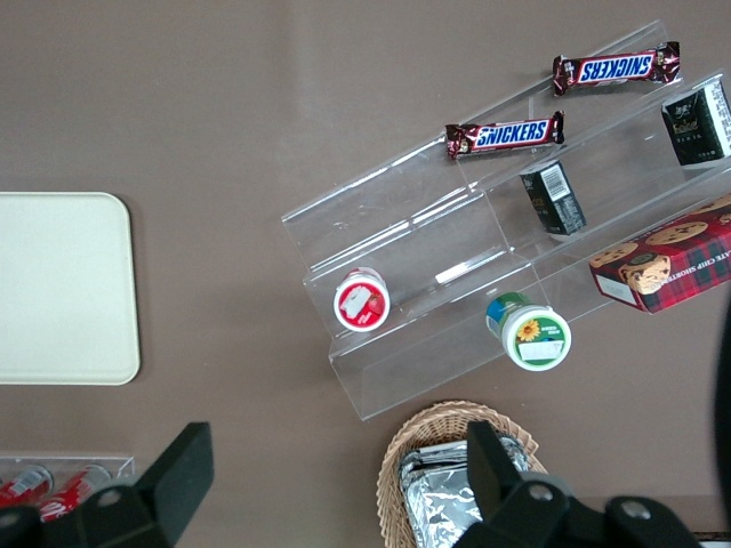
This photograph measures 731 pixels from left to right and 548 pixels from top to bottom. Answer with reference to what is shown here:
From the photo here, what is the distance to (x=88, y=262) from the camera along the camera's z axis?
1.927ft

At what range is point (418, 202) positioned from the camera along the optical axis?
56.1 cm

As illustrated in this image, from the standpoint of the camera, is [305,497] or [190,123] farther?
[305,497]

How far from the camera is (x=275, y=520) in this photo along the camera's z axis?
2.098ft

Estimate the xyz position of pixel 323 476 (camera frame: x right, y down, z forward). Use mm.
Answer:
(-67, 285, 629)

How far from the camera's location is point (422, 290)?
58.1 centimetres

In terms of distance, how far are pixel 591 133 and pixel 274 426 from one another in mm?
549

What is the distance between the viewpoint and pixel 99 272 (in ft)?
1.932

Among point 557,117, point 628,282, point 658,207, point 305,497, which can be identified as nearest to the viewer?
point 628,282

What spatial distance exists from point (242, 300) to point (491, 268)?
0.321 m

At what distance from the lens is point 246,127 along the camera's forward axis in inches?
21.78

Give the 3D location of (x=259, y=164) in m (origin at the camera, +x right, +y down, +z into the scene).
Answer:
(-0.139, -0.131, 0.560)

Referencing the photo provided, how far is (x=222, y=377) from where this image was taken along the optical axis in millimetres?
608

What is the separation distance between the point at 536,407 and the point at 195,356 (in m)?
0.458

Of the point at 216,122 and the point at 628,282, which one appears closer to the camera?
the point at 628,282

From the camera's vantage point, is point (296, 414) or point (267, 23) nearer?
point (267, 23)

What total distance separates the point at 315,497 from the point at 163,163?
488mm

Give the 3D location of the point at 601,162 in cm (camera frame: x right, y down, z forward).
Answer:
(27.6, -13.1, 55.1)

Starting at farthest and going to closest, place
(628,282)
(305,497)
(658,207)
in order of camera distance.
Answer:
1. (305,497)
2. (658,207)
3. (628,282)

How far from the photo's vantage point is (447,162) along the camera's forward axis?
1.814 ft

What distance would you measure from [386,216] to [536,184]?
0.608 feet

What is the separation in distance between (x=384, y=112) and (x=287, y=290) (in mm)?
253

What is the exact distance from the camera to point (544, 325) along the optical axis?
0.343 meters
